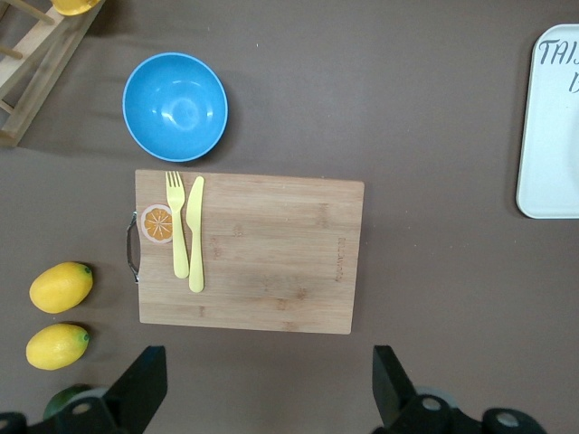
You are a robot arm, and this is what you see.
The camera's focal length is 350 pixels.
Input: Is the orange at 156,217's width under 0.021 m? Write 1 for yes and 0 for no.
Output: 0
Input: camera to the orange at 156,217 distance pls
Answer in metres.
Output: I'd estimate 0.506 m.
